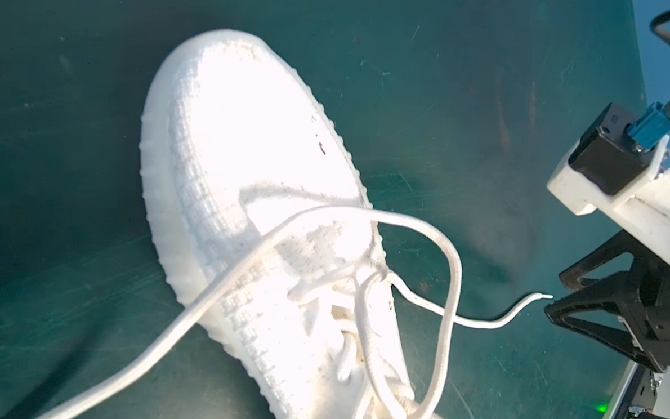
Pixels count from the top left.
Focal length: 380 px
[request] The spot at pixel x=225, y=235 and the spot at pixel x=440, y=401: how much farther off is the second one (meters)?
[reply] 0.10
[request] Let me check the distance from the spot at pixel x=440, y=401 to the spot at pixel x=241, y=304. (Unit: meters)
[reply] 0.17
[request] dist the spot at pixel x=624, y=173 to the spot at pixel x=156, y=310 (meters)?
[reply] 0.22
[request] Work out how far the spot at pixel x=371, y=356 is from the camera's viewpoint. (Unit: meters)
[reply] 0.14
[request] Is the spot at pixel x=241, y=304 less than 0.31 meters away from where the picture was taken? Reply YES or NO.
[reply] YES
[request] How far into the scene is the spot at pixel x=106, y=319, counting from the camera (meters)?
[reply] 0.15
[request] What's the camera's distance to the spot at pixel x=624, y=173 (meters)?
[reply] 0.17
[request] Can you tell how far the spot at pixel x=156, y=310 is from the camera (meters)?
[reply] 0.16
